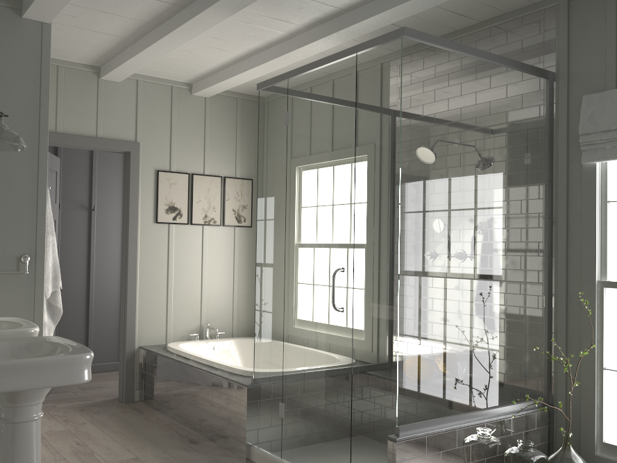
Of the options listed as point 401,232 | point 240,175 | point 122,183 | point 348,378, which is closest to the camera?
point 401,232

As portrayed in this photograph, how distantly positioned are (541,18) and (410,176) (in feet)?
5.02

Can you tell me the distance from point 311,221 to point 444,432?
4.14ft

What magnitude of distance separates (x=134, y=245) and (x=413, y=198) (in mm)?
2876

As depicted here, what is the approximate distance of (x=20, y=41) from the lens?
11.7ft

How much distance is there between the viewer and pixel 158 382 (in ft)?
15.7

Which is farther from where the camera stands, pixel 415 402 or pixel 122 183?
pixel 122 183

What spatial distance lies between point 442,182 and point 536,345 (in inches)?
46.1

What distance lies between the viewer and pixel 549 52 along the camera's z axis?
12.1 feet

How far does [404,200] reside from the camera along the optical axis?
2.93m

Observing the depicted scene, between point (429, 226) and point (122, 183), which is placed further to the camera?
point (122, 183)

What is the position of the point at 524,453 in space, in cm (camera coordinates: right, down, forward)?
(106, 110, 316)

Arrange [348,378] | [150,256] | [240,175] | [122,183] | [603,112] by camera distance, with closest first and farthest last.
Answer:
[348,378], [603,112], [150,256], [240,175], [122,183]

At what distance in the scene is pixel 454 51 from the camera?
125 inches

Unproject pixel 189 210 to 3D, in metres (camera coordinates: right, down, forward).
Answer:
(-1.06, -0.19, 5.42)

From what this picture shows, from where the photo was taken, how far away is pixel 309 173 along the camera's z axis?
345 cm

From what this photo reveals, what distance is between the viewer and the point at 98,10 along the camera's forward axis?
12.2 ft

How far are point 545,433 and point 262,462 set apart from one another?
161cm

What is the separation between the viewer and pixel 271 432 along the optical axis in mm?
3655

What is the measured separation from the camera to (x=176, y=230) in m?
5.34

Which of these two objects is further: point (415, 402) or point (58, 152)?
point (58, 152)

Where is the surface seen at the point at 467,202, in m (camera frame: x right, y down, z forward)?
(0.80, -0.15, 3.22)

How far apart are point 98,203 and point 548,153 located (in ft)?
14.3
